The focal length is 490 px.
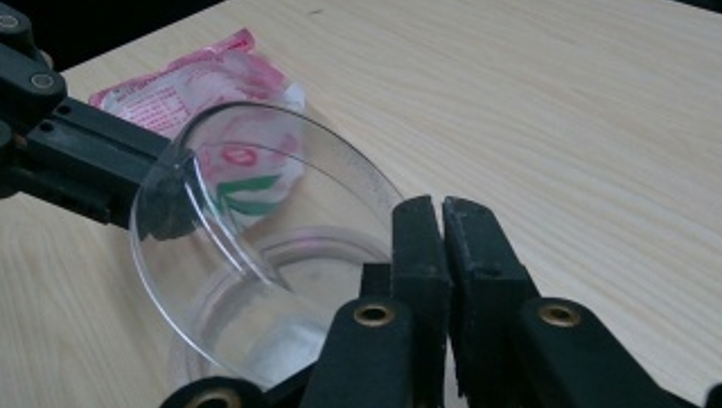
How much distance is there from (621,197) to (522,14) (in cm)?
23.3

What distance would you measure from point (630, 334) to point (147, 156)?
8.56 inches

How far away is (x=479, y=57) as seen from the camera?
0.401 meters

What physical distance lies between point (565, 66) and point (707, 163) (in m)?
0.133

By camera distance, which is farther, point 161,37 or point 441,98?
point 161,37

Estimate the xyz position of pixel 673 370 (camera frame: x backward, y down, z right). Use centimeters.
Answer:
(-20.8, 7.5, 13.9)

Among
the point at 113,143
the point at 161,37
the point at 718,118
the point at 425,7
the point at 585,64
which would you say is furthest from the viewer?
the point at 161,37

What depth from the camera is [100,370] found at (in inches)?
10.16

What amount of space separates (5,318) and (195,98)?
0.175 metres

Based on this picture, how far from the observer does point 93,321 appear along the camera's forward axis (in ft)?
0.919

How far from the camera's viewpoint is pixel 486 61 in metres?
0.395

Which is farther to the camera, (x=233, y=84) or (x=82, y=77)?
(x=82, y=77)

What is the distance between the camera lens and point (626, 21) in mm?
407

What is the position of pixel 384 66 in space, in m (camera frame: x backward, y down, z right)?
(-0.411, -0.115, 0.020)

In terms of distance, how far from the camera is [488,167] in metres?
0.312

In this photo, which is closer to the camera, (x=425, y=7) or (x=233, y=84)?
(x=233, y=84)

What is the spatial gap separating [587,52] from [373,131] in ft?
0.622

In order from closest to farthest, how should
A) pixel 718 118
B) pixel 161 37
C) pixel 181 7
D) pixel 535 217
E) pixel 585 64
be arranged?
pixel 535 217 → pixel 718 118 → pixel 585 64 → pixel 161 37 → pixel 181 7

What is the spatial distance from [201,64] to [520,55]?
24.9cm

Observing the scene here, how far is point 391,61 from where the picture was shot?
415mm

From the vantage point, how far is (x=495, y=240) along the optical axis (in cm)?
8.5

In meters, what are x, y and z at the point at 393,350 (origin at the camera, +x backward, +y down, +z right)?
(-0.062, 0.019, 0.004)

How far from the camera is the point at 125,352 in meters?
0.263
